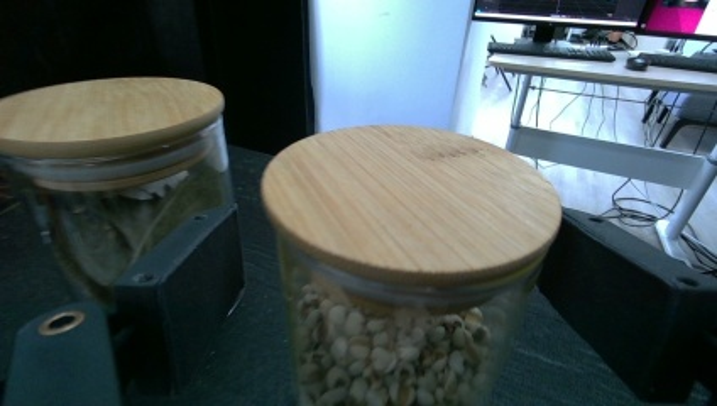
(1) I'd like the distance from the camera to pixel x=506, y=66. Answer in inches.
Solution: 50.0
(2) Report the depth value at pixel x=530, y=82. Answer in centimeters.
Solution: 155.4
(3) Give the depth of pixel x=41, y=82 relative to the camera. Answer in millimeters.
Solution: 1040
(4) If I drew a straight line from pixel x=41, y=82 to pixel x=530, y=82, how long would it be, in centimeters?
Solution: 172.1
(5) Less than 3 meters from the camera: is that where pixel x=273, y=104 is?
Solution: yes
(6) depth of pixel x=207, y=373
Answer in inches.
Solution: 14.1
